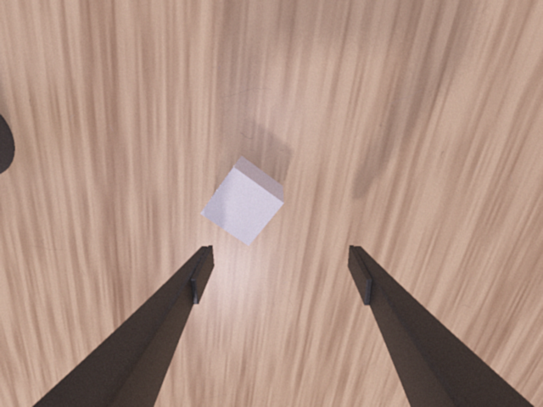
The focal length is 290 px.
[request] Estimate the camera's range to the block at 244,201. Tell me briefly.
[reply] It's roughly 0.13 metres from the lens.
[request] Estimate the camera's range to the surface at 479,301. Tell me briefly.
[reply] It's roughly 0.18 metres from the lens.
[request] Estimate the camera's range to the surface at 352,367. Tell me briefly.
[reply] It's roughly 0.20 metres from the lens.
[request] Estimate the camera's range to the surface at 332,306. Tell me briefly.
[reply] It's roughly 0.19 metres from the lens.
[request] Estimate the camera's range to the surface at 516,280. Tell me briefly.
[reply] It's roughly 0.18 metres from the lens.
